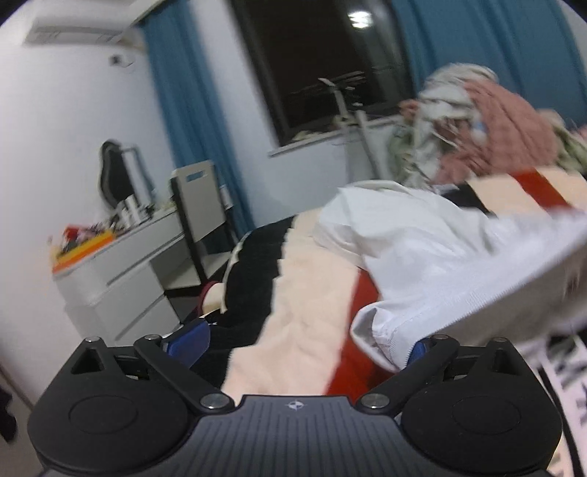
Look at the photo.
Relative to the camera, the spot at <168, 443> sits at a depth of 0.043 m.
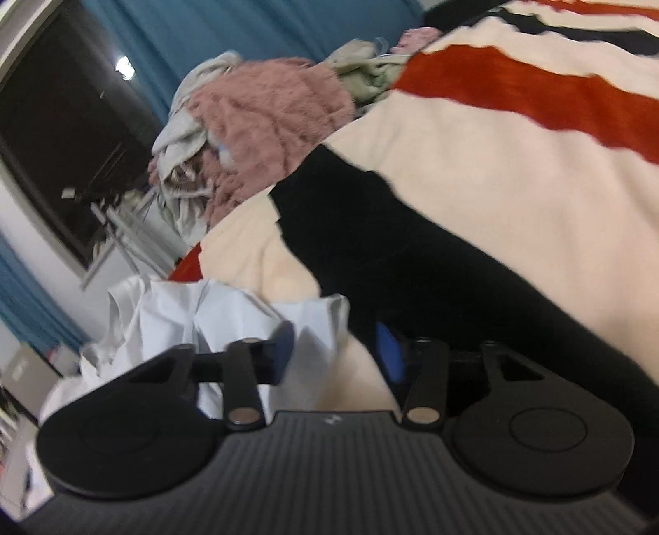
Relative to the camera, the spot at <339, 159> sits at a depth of 0.298 m.
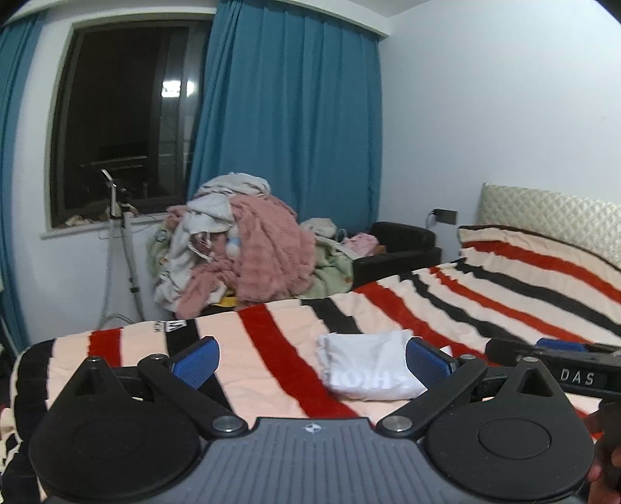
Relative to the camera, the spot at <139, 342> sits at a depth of 0.623 m.
